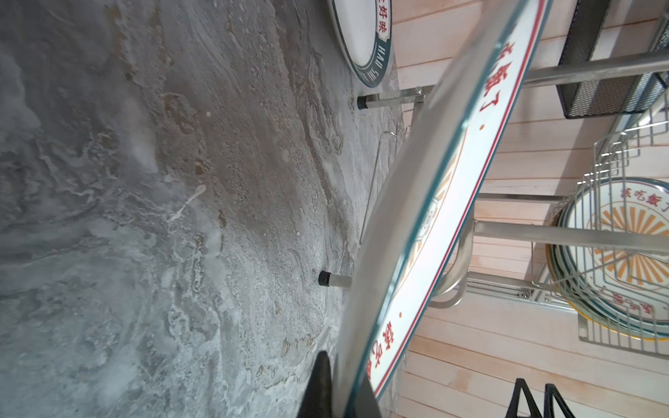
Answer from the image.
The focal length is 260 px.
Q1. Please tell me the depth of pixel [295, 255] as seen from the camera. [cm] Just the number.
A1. 24.8

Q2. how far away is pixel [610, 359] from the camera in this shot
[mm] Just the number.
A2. 706

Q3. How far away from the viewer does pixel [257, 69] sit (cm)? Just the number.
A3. 19.3

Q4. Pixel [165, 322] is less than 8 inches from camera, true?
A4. yes

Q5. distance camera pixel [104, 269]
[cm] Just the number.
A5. 12.1

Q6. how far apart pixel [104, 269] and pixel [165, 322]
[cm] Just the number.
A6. 4.3

